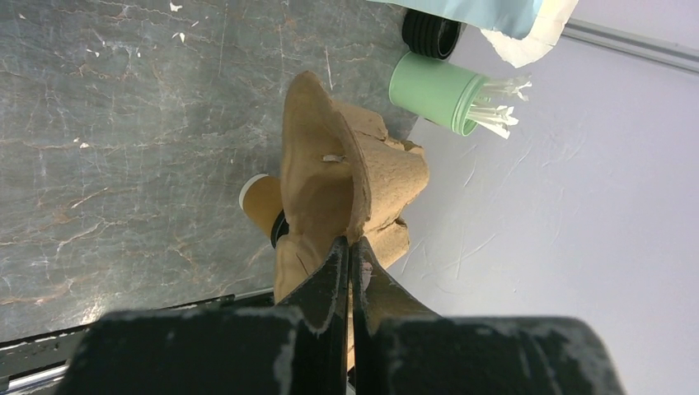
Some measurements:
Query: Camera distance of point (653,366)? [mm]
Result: 645 mm
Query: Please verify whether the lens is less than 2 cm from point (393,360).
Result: no
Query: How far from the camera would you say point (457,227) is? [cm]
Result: 81.6 cm
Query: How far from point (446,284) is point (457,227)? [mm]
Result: 133 mm
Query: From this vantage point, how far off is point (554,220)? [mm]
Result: 730 mm
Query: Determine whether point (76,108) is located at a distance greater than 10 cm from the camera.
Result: yes
